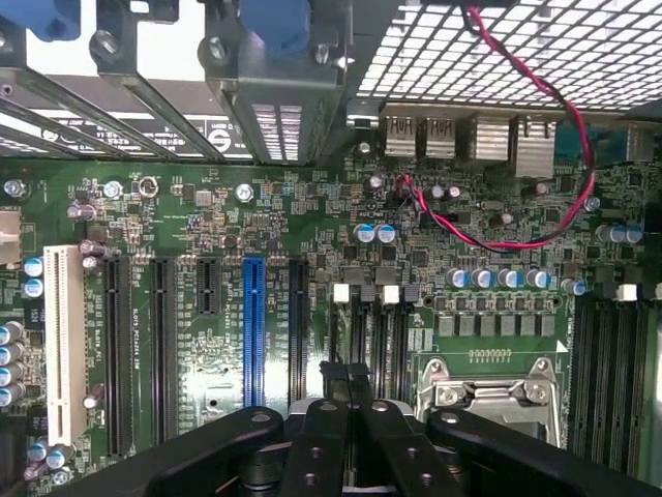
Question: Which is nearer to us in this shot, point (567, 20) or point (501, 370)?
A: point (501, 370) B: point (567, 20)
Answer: B

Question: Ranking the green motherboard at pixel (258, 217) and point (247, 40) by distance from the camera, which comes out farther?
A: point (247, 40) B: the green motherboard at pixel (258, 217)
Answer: B

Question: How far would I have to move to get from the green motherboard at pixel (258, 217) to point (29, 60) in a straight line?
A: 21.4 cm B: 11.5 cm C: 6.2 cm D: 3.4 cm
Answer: B

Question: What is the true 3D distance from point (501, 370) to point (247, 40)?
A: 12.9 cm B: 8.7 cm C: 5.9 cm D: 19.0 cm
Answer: D

